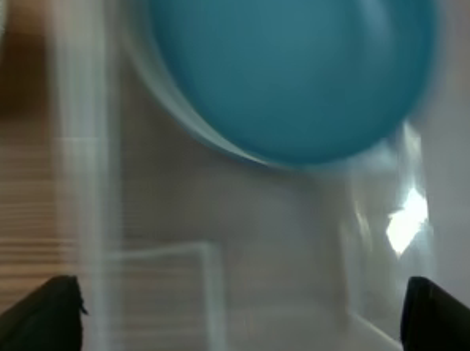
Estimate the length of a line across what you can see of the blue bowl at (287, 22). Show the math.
Actual size: about 20.4 cm
Edges: (140, 5), (435, 5)
Size in the image = 435 - 140 = 295 px
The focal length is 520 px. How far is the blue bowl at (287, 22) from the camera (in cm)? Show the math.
Depth = focal length * actual size / size in the image = 520 * 20.4 / 295 = 36.0 cm
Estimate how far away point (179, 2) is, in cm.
33.0
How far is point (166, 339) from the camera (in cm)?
32.2
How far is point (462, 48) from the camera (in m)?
0.433
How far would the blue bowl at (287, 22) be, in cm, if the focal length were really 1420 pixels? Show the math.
Depth = focal length * actual size / size in the image = 1420 * 20.4 / 295 = 98.2 cm
